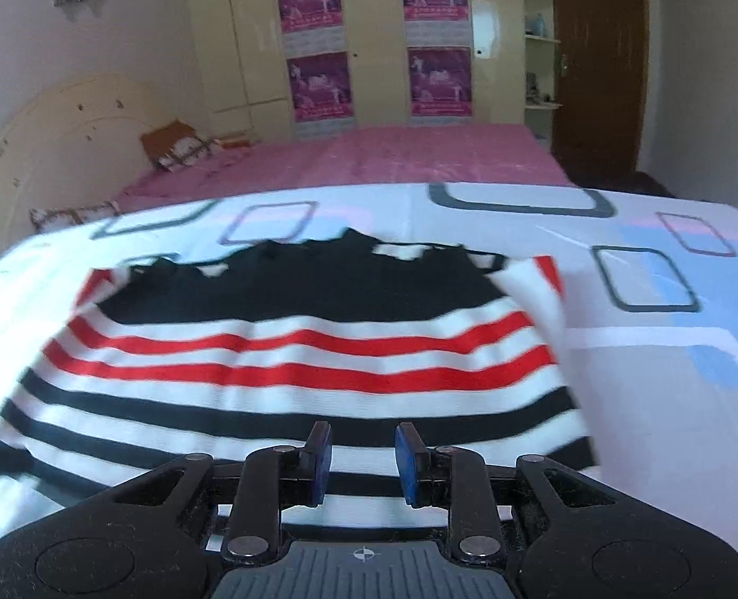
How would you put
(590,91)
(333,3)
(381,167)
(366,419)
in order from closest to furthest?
(366,419)
(381,167)
(333,3)
(590,91)

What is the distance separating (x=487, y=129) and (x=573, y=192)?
1.430 meters

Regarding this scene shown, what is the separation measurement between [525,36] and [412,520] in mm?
2597

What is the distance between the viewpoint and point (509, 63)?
193.9 centimetres

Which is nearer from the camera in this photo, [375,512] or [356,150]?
[375,512]

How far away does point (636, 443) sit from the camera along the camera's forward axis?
0.583 feet

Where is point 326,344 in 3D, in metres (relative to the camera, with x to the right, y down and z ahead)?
(-0.029, 0.030, 0.259)

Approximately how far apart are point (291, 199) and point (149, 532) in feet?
1.655

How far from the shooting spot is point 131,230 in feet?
1.697

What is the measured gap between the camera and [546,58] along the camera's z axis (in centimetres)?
210.0

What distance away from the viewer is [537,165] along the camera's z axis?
4.047 feet

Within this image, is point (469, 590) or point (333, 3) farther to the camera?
point (333, 3)

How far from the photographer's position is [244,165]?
1.684m

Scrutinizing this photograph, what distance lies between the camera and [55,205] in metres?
1.084

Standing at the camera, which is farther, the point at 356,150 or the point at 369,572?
the point at 356,150

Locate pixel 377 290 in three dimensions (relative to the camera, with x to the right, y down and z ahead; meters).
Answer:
(0.007, -0.007, 0.310)

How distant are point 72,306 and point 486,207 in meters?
0.512

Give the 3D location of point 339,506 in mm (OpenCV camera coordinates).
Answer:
(-14, 99, 166)

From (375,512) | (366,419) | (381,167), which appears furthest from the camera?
(381,167)

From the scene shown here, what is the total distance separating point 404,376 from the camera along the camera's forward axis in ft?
0.764

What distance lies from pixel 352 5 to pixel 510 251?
2258 mm

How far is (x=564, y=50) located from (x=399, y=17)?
1.218m

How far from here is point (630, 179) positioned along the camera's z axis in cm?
246.6
